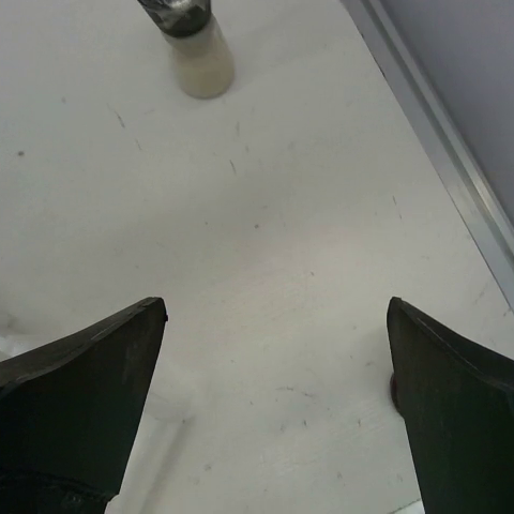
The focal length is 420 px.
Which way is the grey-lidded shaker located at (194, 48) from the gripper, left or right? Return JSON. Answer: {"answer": "left"}
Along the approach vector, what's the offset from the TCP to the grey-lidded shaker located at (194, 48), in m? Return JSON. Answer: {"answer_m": 0.307}
